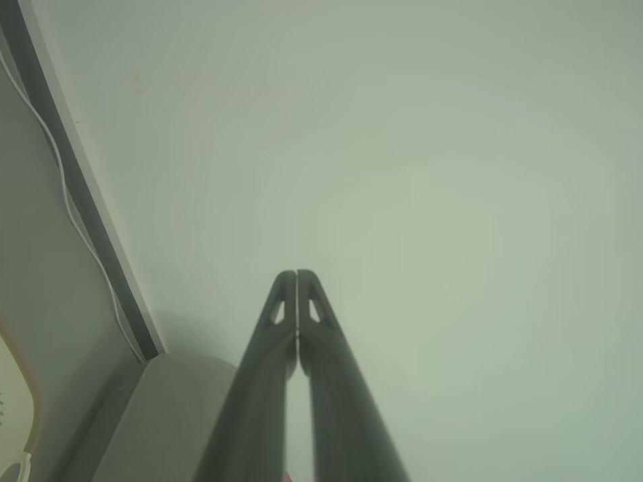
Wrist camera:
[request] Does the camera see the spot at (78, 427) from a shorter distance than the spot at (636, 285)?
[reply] yes
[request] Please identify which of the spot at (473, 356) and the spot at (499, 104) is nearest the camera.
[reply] Of the spot at (473, 356) and the spot at (499, 104), the lower depth value goes to the spot at (499, 104).
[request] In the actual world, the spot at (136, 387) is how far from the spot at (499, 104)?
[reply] The distance from the spot at (136, 387) to the spot at (499, 104) is 894 mm.
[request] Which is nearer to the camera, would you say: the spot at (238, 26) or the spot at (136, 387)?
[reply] Out of the spot at (238, 26) and the spot at (136, 387), closest to the camera is the spot at (238, 26).
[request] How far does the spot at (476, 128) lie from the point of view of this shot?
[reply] The depth of the spot at (476, 128) is 600 mm.
